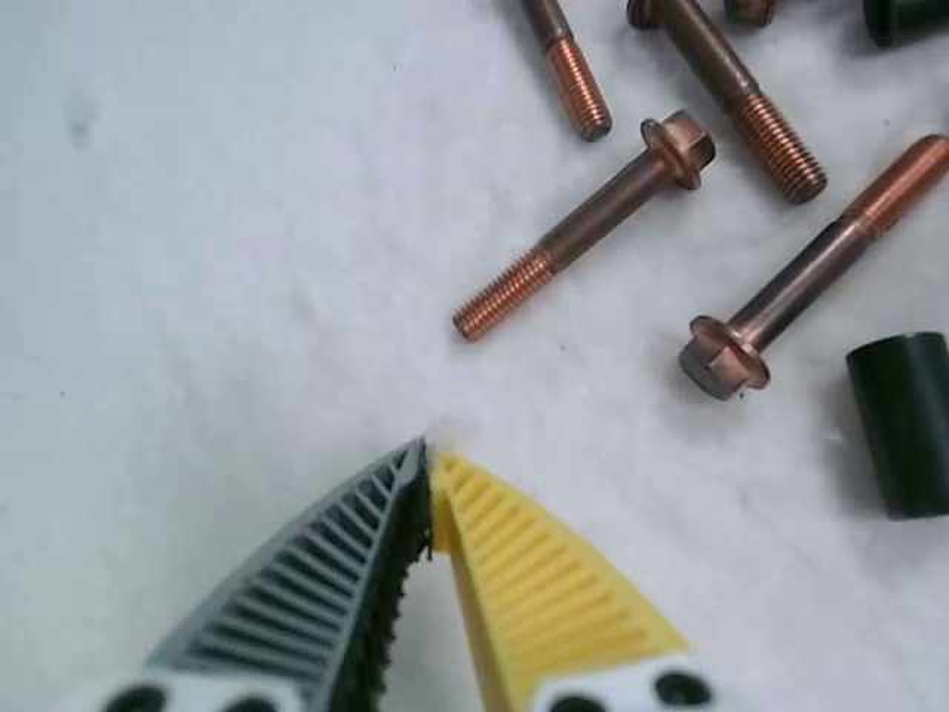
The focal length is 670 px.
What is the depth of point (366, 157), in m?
0.185
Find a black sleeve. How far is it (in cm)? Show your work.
Position in the image: (902, 424)
Endpoints: (897, 335), (897, 518)
Apparent span = 518 − 335 = 183 px
Physical span ≈ 3.4 cm
Depth = focal length × physical span / apparent span = 670 × 3.4 / 183 = 12.4 cm
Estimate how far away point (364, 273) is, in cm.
17.6
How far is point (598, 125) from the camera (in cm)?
16.3
